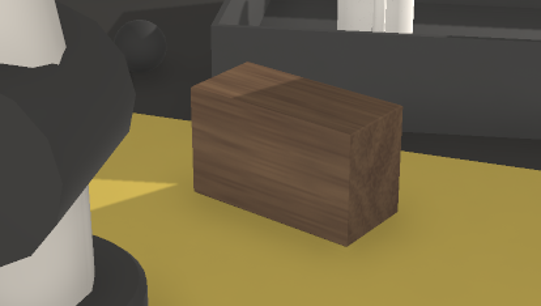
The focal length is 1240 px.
Depth order question: does the block seen at <297, 151> come after the point at <69, 256> going away from the camera? Reply YES or NO.
YES.

Looking at this photo, what's the depth of the point at <312, 143>? Tell me briefly.
74.8 cm.

The point at <278, 29> or the point at <11, 256>: which one is nearer the camera? Answer in a sentence.
It looks like the point at <11, 256> is nearer.

From the camera's point of view, is the point at <275, 145> or the point at <32, 208> farther away? Tell me briefly.
the point at <275, 145>

I'd like the distance from the camera to the point at <50, 174>. Tell me briefly.
Somewhere near 56.1 cm.

Give the 3D distance separating the point at <312, 143> and the block seen at <297, 151>. Tell me briefly.
1.4 cm

In the actual world, the point at <278, 29> is how far from the point at <11, 256>? Answer in a sentence.
I'd say 36.2 cm.

